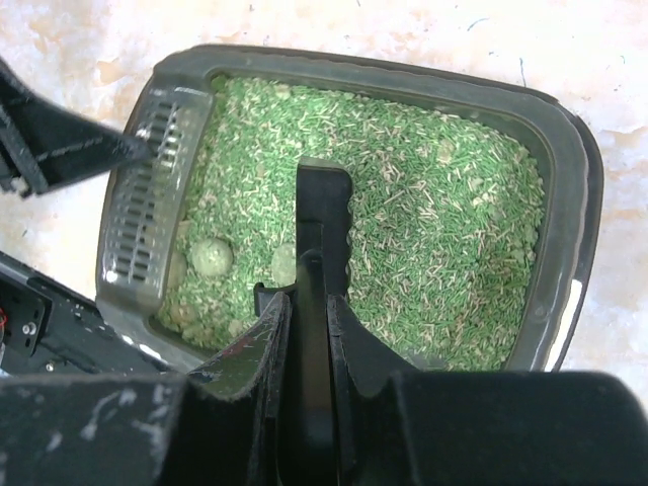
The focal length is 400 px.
(1) Between the surface at [329, 192] and the surface at [238, 123], which is nearer the lens? Tell me briefly.
Solution: The surface at [329, 192] is nearer.
(2) What's the front-to-back distance from the surface at [360, 376] to the surface at [223, 66], relative to the camera? Give it in centimetres. Tell me briefly.
Solution: 23.0 cm, approximately.
(3) The surface at [214, 377] closer than the surface at [188, 214]?
Solution: Yes
(4) How far is the surface at [347, 334] away from the surface at [214, 377]? Give it in centimetres. Tell me briefly.
Solution: That's roughly 3.8 cm.
(5) How far away from the viewer does the surface at [347, 334] sit? Give it in centimetres. Tell me briefly.
Solution: It's roughly 10.1 cm from the lens.
